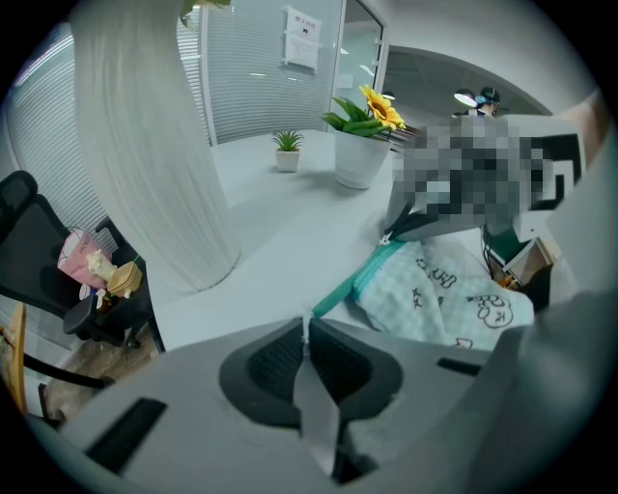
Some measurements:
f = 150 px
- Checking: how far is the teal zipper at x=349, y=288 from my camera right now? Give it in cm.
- 12.2 cm.
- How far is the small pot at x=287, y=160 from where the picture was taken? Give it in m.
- 0.274 m.
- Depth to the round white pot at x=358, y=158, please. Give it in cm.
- 21.2 cm.
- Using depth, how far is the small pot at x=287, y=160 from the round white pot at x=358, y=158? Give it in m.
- 0.144 m.
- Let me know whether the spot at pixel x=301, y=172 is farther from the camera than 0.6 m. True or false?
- False.
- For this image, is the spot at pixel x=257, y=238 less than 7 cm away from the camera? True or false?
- False.
